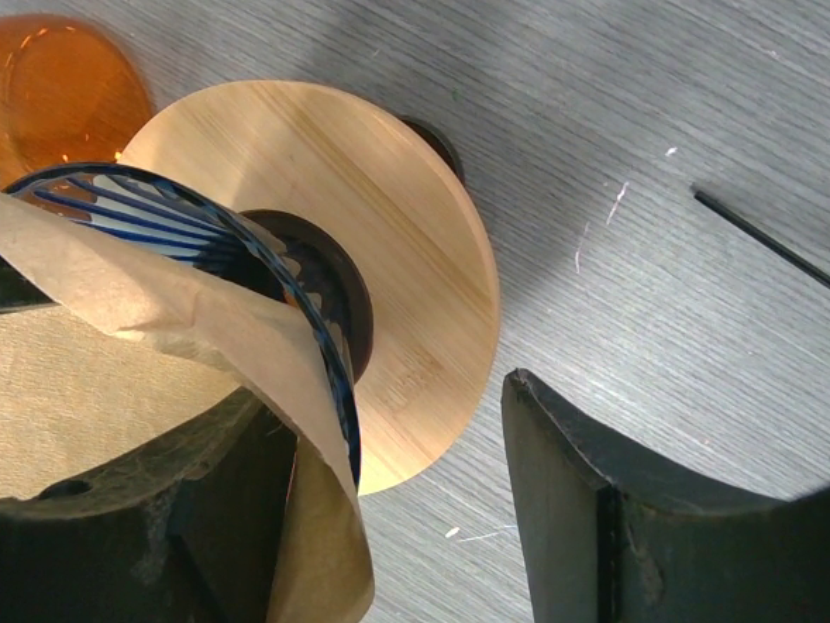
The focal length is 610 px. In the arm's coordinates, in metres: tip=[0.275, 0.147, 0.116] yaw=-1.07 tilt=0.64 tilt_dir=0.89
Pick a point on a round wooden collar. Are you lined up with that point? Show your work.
Round wooden collar: pixel (288, 147)
Going straight down, the gripper lands at: (398, 380)
Gap right in the picture ≈ -0.031 m
Gap up in the picture ≈ 0.054 m
Picture right, in the arm's axes = (cos(yaw), sin(yaw)) = (cos(-1.07), sin(-1.07)) = (0.480, -0.877)
Picture up, in the arm's axes = (-sin(yaw), cos(yaw)) = (0.877, 0.480)
Move = gap right × picture right + gap up × picture up = -0.031 × (0.480, -0.877) + 0.054 × (0.877, 0.480) = (0.032, 0.053) m
New position = tip + move = (0.275, 0.147) + (0.032, 0.053) = (0.307, 0.200) m
Distance to move = √(0.032² + 0.053²) = 0.062 m
Lined up (within 0.02 m)? 0.062 ≥ 0.02, so no
